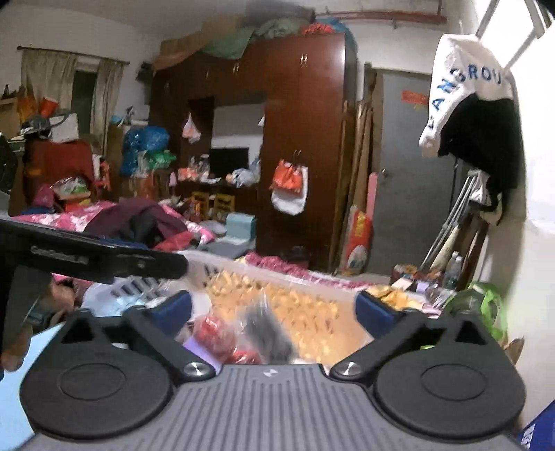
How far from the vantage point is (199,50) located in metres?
2.51

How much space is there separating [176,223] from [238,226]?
4.216 ft

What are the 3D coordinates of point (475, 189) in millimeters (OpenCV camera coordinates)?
(948, -196, 939)

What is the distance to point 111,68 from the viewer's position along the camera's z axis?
8.527ft

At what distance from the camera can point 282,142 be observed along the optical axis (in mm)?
2322

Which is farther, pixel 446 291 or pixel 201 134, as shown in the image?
pixel 201 134

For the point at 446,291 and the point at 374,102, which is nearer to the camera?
the point at 446,291

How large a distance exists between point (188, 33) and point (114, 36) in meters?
1.17

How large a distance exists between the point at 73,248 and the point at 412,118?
2578 millimetres

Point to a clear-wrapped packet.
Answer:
(267, 329)

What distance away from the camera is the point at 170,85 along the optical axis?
281.2 cm

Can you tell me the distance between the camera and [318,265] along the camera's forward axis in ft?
7.82

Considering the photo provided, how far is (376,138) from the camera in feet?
7.43

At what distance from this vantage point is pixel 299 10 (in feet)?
6.67

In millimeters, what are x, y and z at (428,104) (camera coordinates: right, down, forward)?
(1431, -1184, 1895)

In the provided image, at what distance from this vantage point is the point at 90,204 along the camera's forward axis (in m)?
2.27

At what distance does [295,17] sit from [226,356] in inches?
118.12

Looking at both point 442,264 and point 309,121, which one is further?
point 309,121
